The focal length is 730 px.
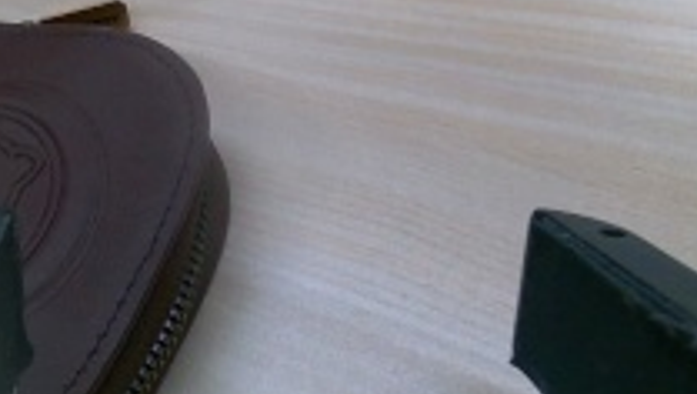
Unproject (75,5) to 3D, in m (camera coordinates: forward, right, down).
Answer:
(0.196, -0.077, -0.055)

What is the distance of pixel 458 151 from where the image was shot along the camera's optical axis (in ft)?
0.535

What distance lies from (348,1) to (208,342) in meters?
0.094

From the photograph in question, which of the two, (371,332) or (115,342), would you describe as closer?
(115,342)

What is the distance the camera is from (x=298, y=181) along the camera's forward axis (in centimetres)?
16.2

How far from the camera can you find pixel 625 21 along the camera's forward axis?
6.98 inches

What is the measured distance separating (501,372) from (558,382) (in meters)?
0.044

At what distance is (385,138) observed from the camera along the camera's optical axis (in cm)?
16.6

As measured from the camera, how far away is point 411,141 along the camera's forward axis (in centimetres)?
16.5

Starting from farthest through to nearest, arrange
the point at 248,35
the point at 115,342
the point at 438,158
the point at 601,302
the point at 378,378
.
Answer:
the point at 248,35, the point at 438,158, the point at 378,378, the point at 115,342, the point at 601,302

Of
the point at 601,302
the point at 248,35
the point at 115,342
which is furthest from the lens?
the point at 248,35

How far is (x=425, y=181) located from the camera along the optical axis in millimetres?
160

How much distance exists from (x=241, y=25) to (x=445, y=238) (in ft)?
0.256

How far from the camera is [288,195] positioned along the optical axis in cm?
16.0

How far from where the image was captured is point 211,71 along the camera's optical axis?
0.179 metres

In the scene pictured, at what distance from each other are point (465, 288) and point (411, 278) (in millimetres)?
10

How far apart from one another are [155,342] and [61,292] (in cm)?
1.9

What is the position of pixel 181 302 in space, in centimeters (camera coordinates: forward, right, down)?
(13.3, -3.1, 2.0)

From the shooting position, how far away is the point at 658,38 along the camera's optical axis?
174 millimetres

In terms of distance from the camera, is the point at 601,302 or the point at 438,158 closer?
the point at 601,302

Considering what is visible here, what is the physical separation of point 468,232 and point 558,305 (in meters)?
0.059

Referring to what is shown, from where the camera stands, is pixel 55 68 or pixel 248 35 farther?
pixel 248 35

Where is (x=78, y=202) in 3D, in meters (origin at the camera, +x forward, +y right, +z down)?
(0.131, -0.051, 0.001)
